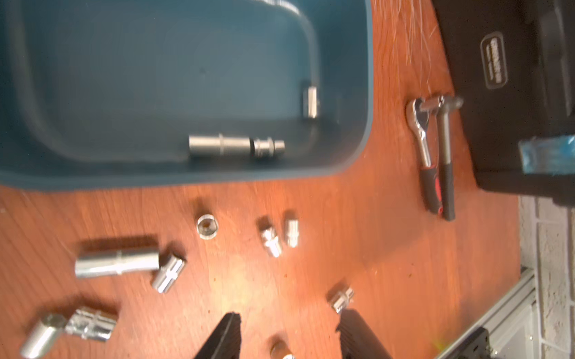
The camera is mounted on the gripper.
From the shallow teal-blue plastic storage box at column 360, row 67, how far is the point at column 305, row 190 in inches?
4.6
From where this photo was taken, how far away is the shallow teal-blue plastic storage box at column 360, row 67 in inches?
7.5
Distance of the point at column 305, row 190 from the lens in inches?
9.5
Need depth of the point at column 69, row 301 from the camera. I need it in inches.
6.5
does the point at column 322, row 252 sit closer to the lens than the point at column 366, row 10 does
no
What is the distance between the camera and the point at column 268, row 31 in inches?
8.5
Depth reading at the point at column 284, row 149 in inches?
8.4
